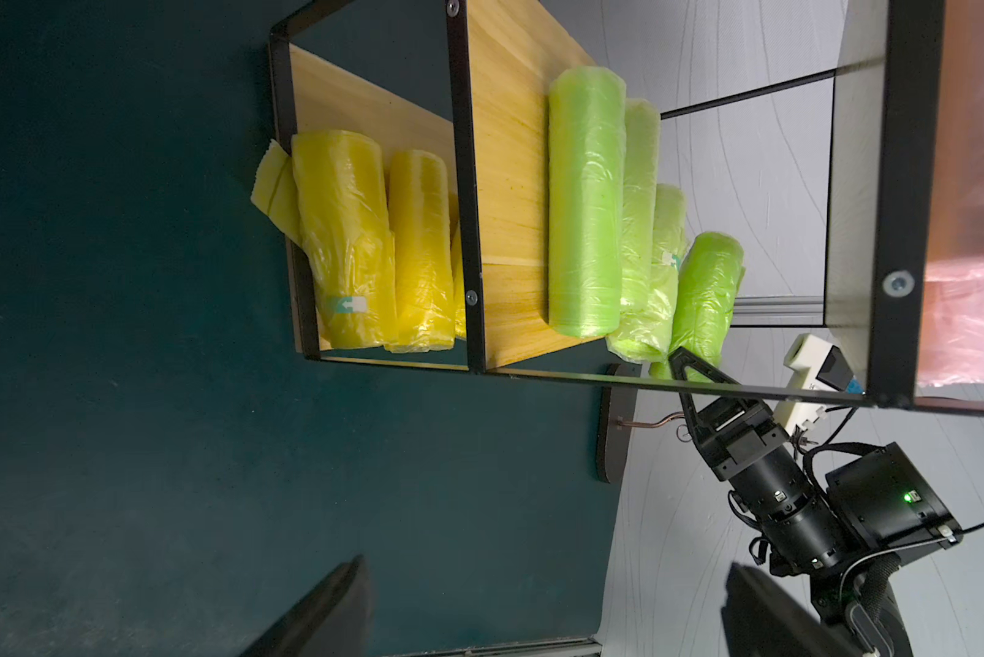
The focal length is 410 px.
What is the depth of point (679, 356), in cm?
36.4
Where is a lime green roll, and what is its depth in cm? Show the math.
Location: (709, 280)
Endpoints: (691, 352), (722, 234)
Size in pixels = √((722 - 691)² + (352 - 234)²) = 122 px
Physical size ≈ 10.4 cm
Distance from the camera = focal length × physical size / size in pixels = 410 × 10.4 / 122 = 35.0 cm
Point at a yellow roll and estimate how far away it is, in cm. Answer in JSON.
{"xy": [345, 236], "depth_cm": 25.8}
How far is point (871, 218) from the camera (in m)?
0.13
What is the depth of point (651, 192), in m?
0.28
